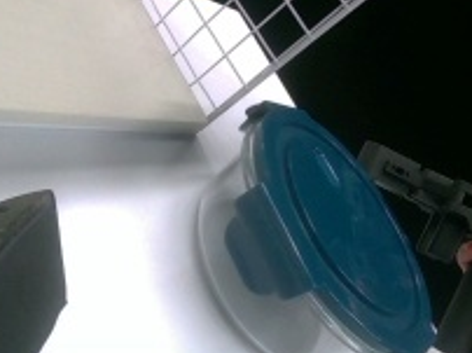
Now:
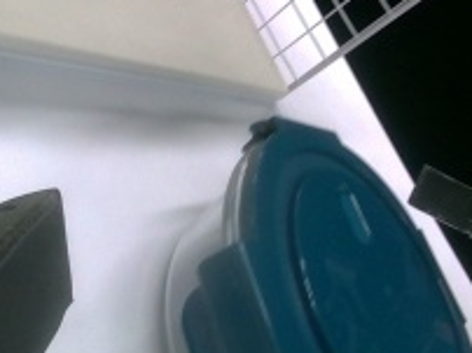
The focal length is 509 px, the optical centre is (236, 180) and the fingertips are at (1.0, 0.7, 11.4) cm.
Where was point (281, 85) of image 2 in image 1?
[200, 116]
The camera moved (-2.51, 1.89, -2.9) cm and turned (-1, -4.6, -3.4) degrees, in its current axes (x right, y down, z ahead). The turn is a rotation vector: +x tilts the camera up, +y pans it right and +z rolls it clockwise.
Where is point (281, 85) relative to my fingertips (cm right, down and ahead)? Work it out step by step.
Same point in image 1: (200, 116)
Lens distortion: small
With the camera's turn undone = (200, 116) rotated by (1, 4.6, 3.4) degrees = (245, 106)
Shift in x = 245 − 281 = -36 px
Pixels from centre = 245 − 236 = 9 px
Depth = (focal length × move right − pixels from centre × move ahead) / shift = (509 × (-2.51) − 9 × (-2.9)) / (-36) = (-1277.59 − (-26.1)) / (-36) = -1251.49 / (-36) = 34.8 cm
Right of the camera = (x − centre x) × depth / focal length = (281 − 236) × 34.8 / 509 = 3.1 cm
Down from the camera = (y − centre y) × depth / focal length = (85 − 180) × 34.8 / 509 = -6.5 cm
Offset = (right, down, depth) − fingertips = (3.1, -6.5, 34.8) − (1.0, 0.7, 11.4) = (2.1, -7.2, 23.4) cm
If I closed now, would that point be between the fingertips? no
